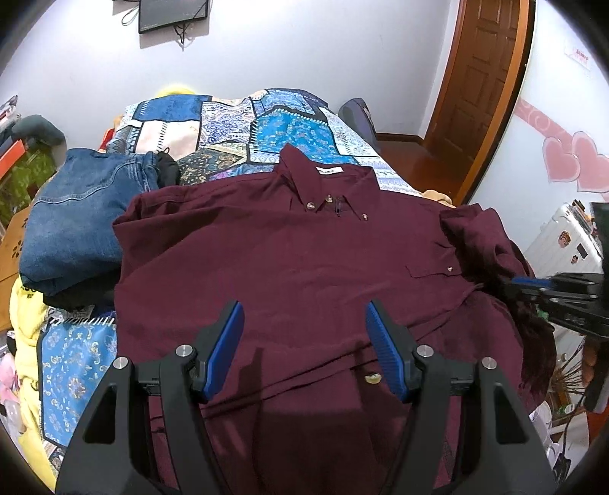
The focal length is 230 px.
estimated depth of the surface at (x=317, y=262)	9.9 inches.
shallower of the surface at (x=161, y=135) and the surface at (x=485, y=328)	The surface at (x=485, y=328).
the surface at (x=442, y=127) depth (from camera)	64.6 inches.
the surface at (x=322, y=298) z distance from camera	8.5 inches.
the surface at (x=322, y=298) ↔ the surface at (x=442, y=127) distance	85.9 inches.
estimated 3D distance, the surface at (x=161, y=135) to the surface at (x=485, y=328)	28.2 inches.
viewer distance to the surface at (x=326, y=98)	55.4 inches.
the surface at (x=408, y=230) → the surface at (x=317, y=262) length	6.7 inches.
